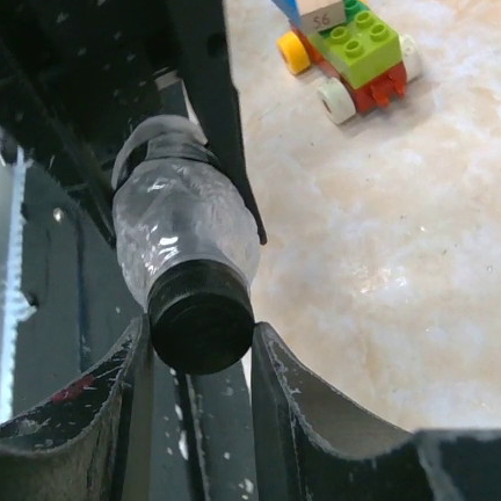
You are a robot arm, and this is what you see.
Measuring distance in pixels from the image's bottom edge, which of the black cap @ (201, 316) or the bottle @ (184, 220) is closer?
the black cap
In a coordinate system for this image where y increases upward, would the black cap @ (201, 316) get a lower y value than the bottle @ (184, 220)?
yes
